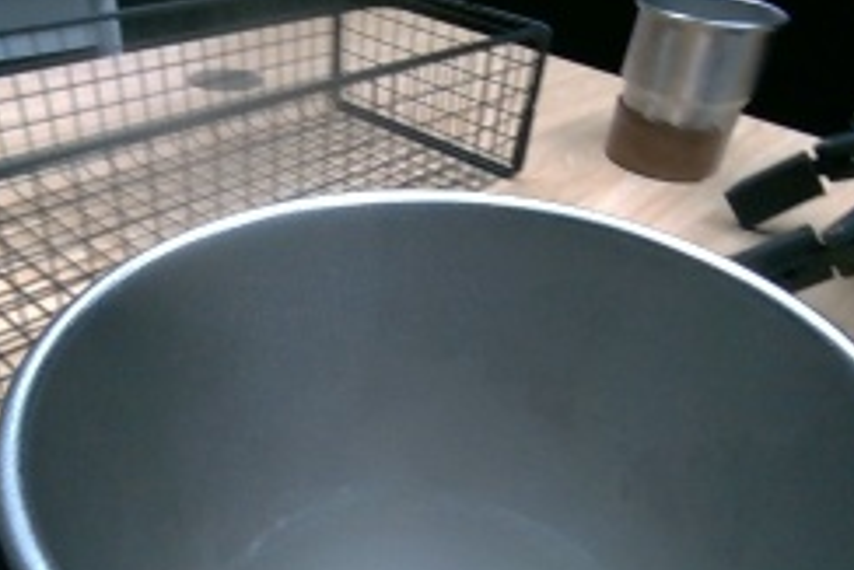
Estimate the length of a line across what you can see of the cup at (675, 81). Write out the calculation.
True span ≈ 6.6 cm
Edges: (626, 71), (749, 97)
Span in the image = √((749 - 626)² + (97 - 71)²) = 126 px
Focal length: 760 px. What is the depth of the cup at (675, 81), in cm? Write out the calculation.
Depth = focal length × true span / span in the image = 760 × 6.6 / 126 = 39.8 cm
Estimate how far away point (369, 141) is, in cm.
44.4
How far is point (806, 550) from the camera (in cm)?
7.4
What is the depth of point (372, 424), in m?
0.114
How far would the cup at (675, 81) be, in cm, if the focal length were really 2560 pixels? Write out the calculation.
Depth = focal length × true span / span in the image = 2560 × 6.6 / 126 = 134.1 cm
